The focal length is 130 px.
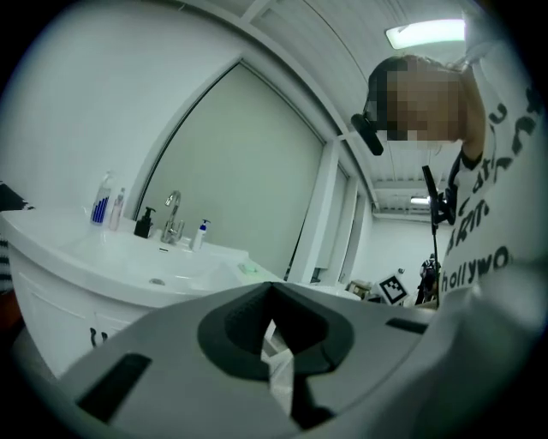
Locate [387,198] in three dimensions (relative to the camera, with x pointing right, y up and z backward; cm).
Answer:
(292.9, 54.8, -264.8)

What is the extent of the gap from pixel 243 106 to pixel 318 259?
2053 mm

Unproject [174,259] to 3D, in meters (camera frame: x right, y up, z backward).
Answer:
(-0.449, -0.180, -0.494)

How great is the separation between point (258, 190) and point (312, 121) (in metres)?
1.231

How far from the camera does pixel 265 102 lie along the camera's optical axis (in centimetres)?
102.7

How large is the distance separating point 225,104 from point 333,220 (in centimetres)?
203.9

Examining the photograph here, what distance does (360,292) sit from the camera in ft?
6.476

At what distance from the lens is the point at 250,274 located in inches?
22.41

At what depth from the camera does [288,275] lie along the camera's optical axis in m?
1.444

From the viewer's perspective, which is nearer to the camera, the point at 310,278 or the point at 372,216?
the point at 310,278

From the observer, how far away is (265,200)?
45.76 inches

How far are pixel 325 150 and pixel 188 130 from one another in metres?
1.668

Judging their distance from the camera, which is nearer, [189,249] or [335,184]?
[189,249]

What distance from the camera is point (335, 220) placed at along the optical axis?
2022 mm

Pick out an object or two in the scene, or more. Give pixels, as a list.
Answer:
- tap (172, 211)
- basin (145, 266)

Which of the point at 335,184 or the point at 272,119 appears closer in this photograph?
the point at 272,119

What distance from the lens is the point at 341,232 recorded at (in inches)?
81.12

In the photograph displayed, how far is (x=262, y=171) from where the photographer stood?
1.107 metres
